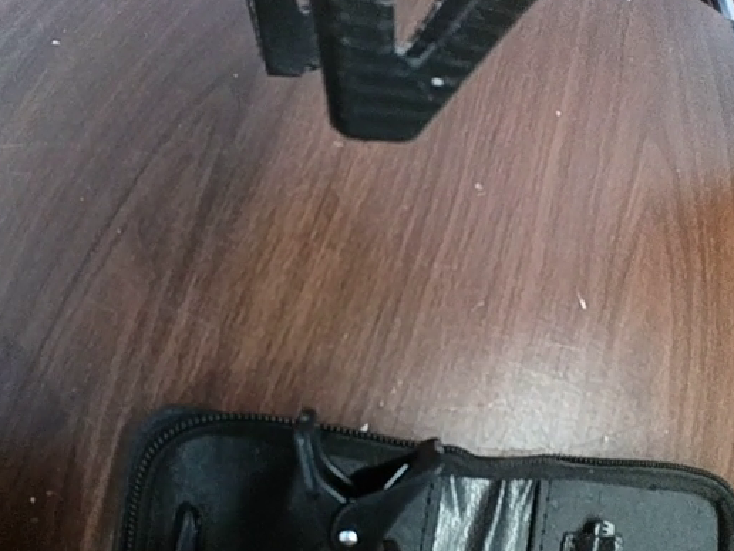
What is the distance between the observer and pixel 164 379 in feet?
0.46

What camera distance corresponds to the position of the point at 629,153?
0.20 m

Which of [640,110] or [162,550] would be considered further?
[640,110]

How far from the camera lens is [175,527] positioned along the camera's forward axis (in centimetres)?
11.9

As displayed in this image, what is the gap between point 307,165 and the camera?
0.564 feet

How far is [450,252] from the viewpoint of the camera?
16.5 cm

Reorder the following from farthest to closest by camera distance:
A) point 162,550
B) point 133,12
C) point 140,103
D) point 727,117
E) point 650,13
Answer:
point 650,13 > point 727,117 > point 133,12 > point 140,103 > point 162,550

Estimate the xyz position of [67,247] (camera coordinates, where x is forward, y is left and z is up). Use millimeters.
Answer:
(151, 109, 12)

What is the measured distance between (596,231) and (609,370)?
0.183 feet

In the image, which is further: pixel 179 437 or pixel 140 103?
pixel 140 103

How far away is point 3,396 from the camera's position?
0.425 ft

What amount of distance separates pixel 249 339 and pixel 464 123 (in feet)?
0.39

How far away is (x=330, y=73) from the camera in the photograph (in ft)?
0.22

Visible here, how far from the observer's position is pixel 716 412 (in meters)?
0.15

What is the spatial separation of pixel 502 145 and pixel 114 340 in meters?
0.16

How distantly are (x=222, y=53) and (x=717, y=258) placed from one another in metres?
0.24

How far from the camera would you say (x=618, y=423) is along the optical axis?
0.15 m

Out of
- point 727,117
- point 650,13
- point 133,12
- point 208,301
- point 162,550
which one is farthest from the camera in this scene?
point 650,13

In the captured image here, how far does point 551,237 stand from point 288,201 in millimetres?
98

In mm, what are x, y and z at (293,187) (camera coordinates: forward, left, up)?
(168, 26, 32)

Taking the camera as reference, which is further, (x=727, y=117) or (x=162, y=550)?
(x=727, y=117)

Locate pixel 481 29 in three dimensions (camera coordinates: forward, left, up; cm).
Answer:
(6.6, -1.8, 3.8)

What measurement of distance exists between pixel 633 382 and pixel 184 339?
15.9 centimetres
